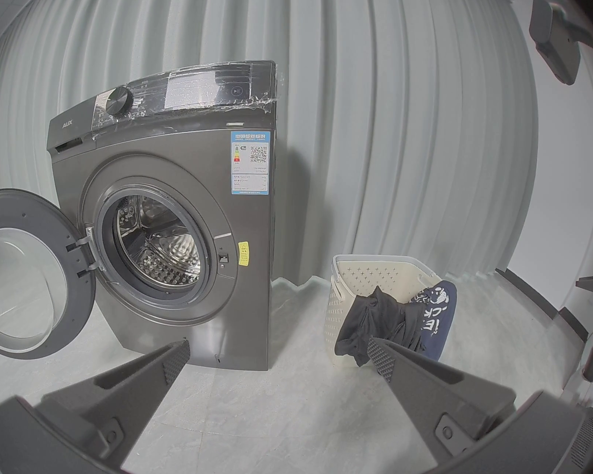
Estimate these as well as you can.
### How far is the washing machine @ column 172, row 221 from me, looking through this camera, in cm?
62.5

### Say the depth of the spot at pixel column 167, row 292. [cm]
47.2

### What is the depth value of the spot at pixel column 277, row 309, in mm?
887

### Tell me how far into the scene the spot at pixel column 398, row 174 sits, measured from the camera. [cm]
89.5

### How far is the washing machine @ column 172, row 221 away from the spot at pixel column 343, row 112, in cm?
87.4

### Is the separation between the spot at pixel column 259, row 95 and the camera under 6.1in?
No

